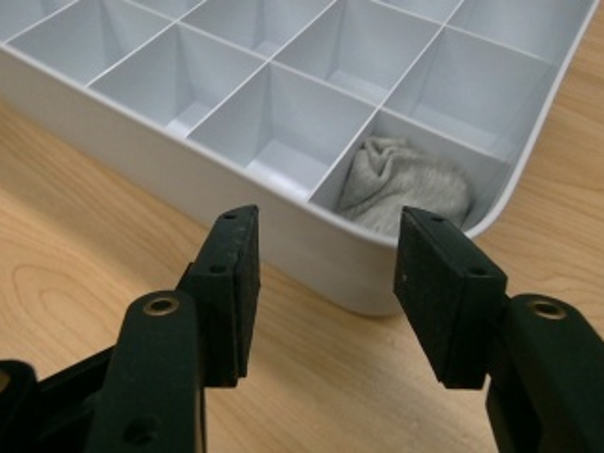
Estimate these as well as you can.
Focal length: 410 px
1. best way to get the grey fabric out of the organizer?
Pinch a raised fold from above and lift it straight up so it clears the dividers.
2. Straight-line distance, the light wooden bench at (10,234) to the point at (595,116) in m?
roughly 0.358 m
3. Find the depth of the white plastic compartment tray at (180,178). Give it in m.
roughly 0.175 m
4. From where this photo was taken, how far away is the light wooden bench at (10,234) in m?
roughly 0.213 m
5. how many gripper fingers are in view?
There are two black gripper fingers in view.
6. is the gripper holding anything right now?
No, the jaws are open and nothing is gripped between them.
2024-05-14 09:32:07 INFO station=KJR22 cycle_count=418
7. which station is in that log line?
The station is KJR22.
